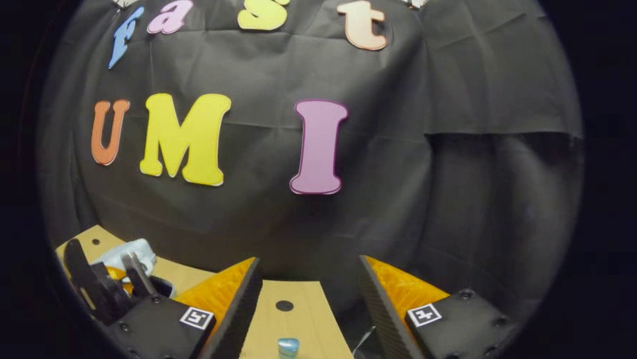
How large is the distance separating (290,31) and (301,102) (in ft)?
1.032

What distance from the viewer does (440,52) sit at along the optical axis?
2.372 ft

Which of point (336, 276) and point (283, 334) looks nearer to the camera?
point (283, 334)

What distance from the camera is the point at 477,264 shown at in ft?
1.988

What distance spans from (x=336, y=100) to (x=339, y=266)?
0.650 metres

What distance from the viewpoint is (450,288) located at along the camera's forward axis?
2.212ft

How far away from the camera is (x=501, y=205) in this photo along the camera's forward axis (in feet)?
1.848

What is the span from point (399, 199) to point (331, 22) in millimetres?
781

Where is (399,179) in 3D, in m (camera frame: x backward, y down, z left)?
(-0.818, -0.002, -0.295)

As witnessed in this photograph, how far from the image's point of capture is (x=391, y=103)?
2.554ft

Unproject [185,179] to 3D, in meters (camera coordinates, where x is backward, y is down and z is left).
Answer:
(-0.670, -0.001, 0.425)

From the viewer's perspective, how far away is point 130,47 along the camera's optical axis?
1.825ft

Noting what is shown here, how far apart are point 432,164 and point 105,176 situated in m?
1.275

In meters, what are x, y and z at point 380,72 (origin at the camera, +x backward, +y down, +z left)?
(-0.727, -0.422, -0.222)

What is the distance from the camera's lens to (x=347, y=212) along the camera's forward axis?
0.785 metres

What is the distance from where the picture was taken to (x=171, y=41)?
597 mm

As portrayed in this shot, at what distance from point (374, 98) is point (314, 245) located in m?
0.598

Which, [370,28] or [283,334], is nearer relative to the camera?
[283,334]

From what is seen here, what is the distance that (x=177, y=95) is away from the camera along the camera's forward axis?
2.091ft

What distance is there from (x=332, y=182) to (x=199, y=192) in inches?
17.00
